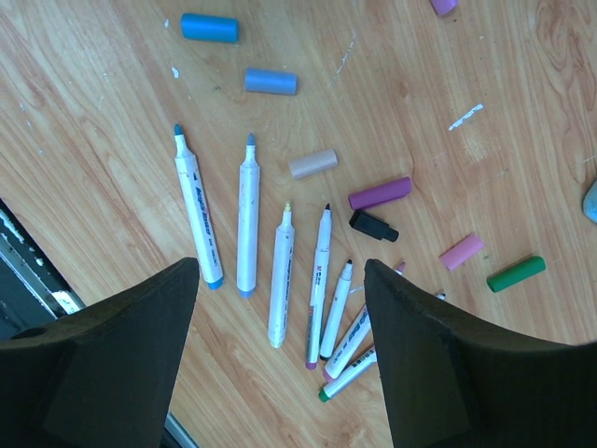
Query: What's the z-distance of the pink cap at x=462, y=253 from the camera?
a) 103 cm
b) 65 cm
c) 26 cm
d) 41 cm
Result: c) 26 cm
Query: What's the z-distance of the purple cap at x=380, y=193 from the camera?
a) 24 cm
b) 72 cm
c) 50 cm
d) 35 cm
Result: a) 24 cm
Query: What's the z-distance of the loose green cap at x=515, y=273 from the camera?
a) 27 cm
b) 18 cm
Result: a) 27 cm
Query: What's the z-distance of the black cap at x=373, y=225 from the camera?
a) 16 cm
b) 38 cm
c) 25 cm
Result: c) 25 cm
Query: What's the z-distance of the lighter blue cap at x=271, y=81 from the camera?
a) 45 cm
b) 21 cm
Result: b) 21 cm
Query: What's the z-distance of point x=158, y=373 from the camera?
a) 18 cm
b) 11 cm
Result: b) 11 cm
